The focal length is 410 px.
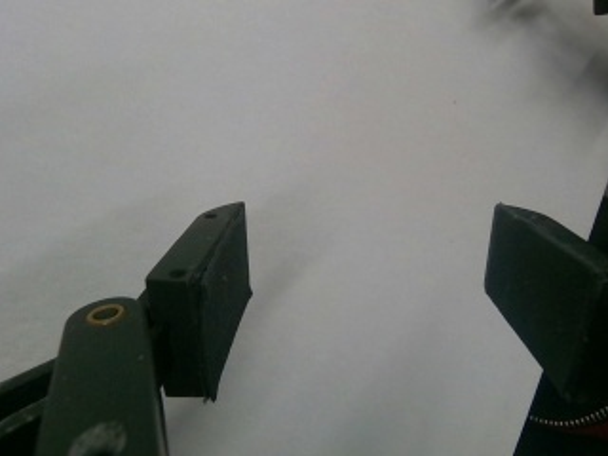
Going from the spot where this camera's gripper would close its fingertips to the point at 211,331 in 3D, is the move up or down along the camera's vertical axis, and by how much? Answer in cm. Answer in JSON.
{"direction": "down", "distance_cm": 1.8}

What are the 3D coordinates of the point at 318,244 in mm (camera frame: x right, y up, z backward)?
(6, -7, -169)

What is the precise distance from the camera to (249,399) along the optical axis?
0.444 feet

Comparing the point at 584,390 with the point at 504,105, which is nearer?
the point at 584,390

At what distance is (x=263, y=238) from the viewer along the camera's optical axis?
0.161 metres

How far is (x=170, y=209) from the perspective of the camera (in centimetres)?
15.3

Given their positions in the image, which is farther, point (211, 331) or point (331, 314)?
point (331, 314)

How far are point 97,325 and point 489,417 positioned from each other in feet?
0.512

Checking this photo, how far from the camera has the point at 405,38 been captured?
25.2 centimetres

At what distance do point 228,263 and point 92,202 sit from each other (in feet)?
0.258

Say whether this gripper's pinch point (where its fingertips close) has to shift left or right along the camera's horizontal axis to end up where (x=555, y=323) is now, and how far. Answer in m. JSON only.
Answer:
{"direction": "right", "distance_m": 0.033}

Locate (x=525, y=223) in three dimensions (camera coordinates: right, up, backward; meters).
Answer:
(0.050, 0.001, -0.090)

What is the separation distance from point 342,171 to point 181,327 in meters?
0.130

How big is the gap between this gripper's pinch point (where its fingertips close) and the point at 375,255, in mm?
68

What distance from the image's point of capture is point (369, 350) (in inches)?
6.20

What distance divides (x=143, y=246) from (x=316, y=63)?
13.0 cm

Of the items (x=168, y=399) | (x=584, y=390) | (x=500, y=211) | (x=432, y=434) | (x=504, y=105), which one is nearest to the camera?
(x=584, y=390)

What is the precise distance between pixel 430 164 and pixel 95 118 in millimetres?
155

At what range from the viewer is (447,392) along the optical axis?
0.161 m

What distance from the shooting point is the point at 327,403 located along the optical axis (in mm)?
143

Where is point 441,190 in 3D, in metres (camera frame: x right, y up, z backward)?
(0.071, 0.019, -0.208)

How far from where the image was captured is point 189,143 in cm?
16.7

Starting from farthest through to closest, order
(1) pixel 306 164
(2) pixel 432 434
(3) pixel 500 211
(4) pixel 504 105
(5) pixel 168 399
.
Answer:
1. (4) pixel 504 105
2. (1) pixel 306 164
3. (2) pixel 432 434
4. (5) pixel 168 399
5. (3) pixel 500 211

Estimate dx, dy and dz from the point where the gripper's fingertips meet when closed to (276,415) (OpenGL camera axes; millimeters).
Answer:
(-25, -60, -25)

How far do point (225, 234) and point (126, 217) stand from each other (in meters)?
0.071

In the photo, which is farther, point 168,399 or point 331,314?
point 331,314

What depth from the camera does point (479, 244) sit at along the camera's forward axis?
20.2cm
